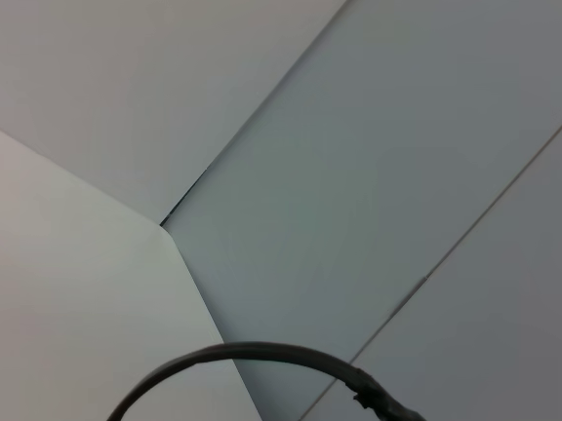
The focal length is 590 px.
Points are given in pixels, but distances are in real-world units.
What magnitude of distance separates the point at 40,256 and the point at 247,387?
24.6 cm

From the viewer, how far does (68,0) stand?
0.65m

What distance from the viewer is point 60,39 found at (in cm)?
66.9

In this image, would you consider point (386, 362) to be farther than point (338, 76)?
No

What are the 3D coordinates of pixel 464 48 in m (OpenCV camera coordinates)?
(0.187, -0.165, 0.609)

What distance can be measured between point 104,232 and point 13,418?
35.0 centimetres

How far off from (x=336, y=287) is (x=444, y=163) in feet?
0.52

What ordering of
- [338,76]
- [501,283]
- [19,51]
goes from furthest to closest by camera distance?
[338,76], [19,51], [501,283]

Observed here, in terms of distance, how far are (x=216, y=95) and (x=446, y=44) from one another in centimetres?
29.5

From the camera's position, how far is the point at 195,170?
0.81m

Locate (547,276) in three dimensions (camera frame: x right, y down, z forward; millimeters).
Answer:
(200, 49, 447)

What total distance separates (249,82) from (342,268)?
0.31 meters

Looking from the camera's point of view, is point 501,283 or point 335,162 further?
point 335,162

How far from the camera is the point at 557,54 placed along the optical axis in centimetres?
53.4

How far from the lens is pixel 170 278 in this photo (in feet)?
2.27

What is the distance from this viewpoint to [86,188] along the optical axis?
2.432ft

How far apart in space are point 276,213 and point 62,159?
0.910 ft

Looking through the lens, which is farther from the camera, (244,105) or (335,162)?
(244,105)

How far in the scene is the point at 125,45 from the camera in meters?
0.70

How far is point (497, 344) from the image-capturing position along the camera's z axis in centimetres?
45.0

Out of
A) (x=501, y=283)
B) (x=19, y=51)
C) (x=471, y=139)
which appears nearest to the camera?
(x=501, y=283)

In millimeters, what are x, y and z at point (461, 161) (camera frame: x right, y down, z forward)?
(167, -46, 553)

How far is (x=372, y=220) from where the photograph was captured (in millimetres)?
593
